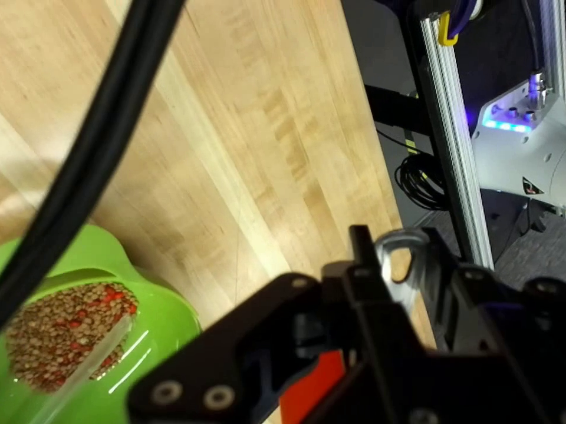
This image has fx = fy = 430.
Is the spot at (127,273) nearer than 10 centimeters to the camera or not?
No.

Depth comparison between the spot at (62,280) and the spot at (300,20): which is farther?
The spot at (300,20).

Not the pixel distance, the real one: how far is the spot at (435,37) from the spot at (127,273) (cm)? A rough figure will do.
~48 centimeters.

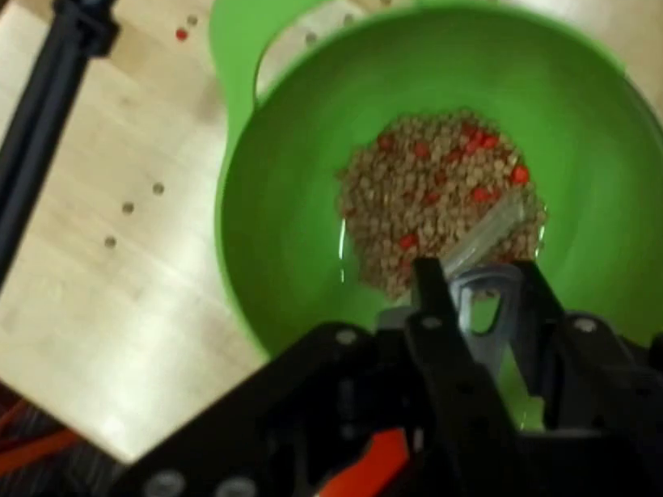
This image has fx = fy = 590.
Is the spot at (111,153) nearer than 70 centimeters to the camera or not?
Yes.

Not the pixel distance, the real one: how far is the spot at (209,86) from the spot at (168,248) (cm)? A rough figure will do.
~10 centimeters.

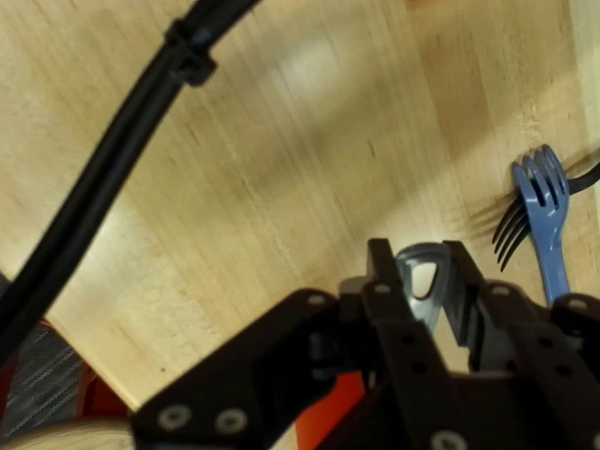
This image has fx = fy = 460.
Is the spot at (246,145) nearer than 40 centimeters to the camera or not?
Yes.

Not the pixel distance, the real one: how far is the spot at (253,32) from the spot at (206,430) (cm)? A rough figure will do.
~14 centimeters.

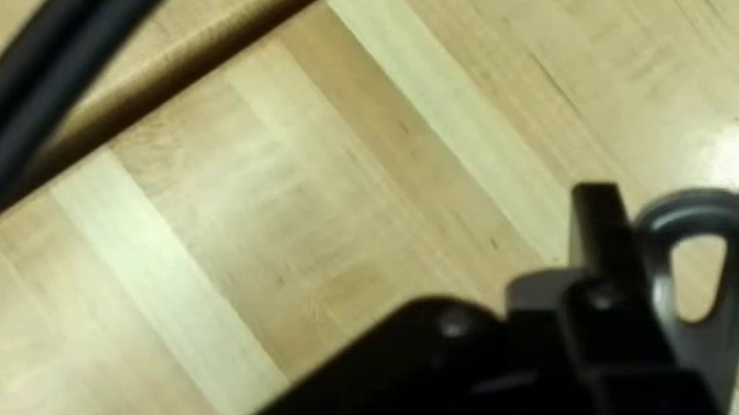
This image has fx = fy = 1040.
Is the spot at (643,115) nearer than 30 centimeters to the camera or not?
No.

Not the pixel distance, the real one: how far is the spot at (509,380) from the spot at (308,160) (cm)? A rough figure will do.
~30 centimeters.

